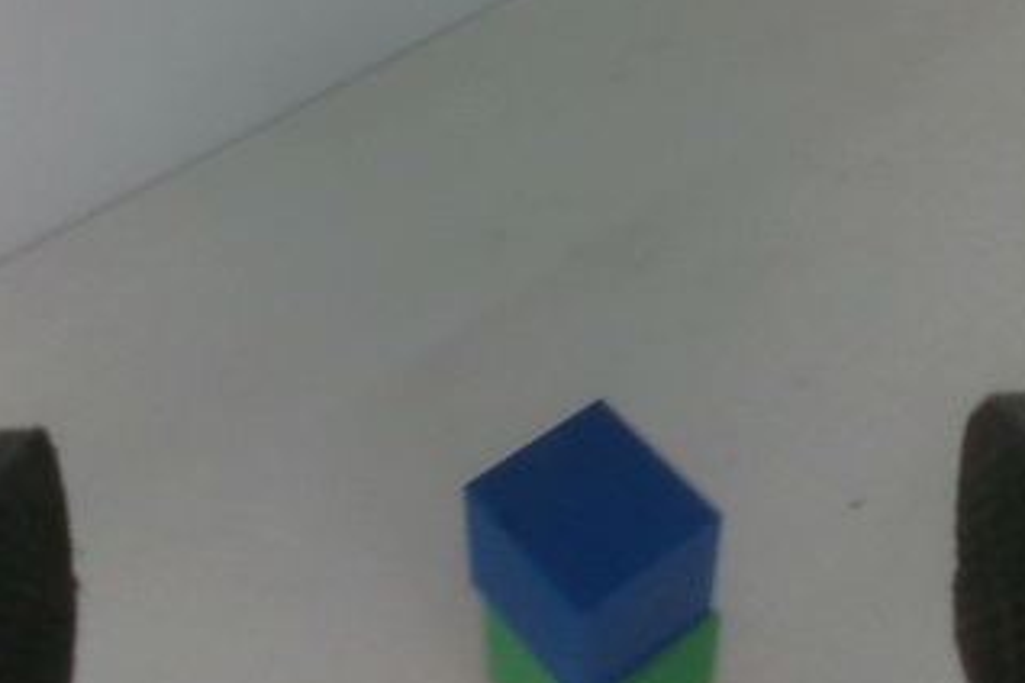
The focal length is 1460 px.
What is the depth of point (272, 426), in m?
0.62
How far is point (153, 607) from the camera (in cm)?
56.4
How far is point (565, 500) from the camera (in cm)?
39.1
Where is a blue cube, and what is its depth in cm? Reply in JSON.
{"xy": [591, 526], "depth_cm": 38.5}
